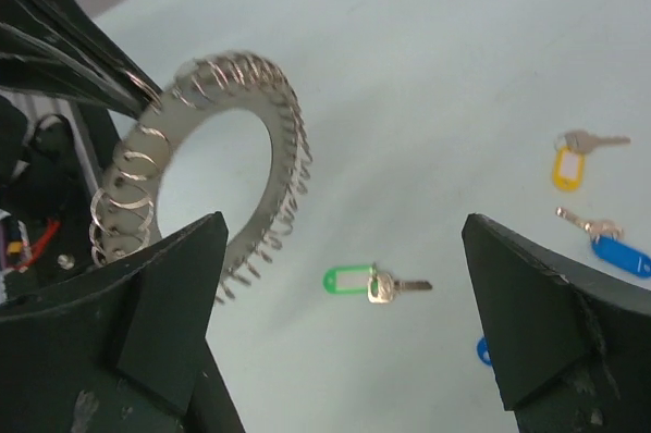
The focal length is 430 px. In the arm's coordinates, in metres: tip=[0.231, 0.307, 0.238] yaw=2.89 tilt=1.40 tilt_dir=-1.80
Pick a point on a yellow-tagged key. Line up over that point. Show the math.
Yellow-tagged key: pixel (568, 166)
Spot straight below the gripper: (397, 329)
Gap right in the image ~ 0.158 m
Gap up in the image ~ 0.127 m
Image right, in the arm's axes = (cos(yaw), sin(yaw)) = (cos(2.89), sin(2.89)) = (-0.969, 0.249)
Image up, in the arm's axes = (-sin(yaw), cos(yaw)) = (-0.249, -0.969)
Move = gap right * image right + gap up * image up = 0.158 * (-0.969, 0.249) + 0.127 * (-0.249, -0.969) = (-0.185, -0.084) m
Goal = tip + move = (0.231, 0.307) + (-0.185, -0.084) = (0.046, 0.223) m
Distance to move = sqrt((-0.185)**2 + (-0.084)**2) = 0.203 m
Lined up to begin with (within 0.02 m)? 0.203 >= 0.02, so no
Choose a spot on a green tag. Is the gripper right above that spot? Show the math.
Green tag: pixel (346, 280)
Spot straight below the gripper: (397, 329)
Gap right in the image ~ -0.040 m
Gap up in the image ~ 0.042 m
Image right, in the arm's axes = (cos(yaw), sin(yaw)) = (cos(2.89), sin(2.89)) = (-0.969, 0.249)
Image up, in the arm's axes = (-sin(yaw), cos(yaw)) = (-0.249, -0.969)
Move = gap right * image right + gap up * image up = -0.040 * (-0.969, 0.249) + 0.042 * (-0.249, -0.969) = (0.028, -0.051) m
Goal = tip + move = (0.231, 0.307) + (0.028, -0.051) = (0.259, 0.256) m
Distance to move = sqrt(0.028**2 + (-0.051)**2) = 0.058 m
Lined up (within 0.02 m)? 0.058 >= 0.02, so no
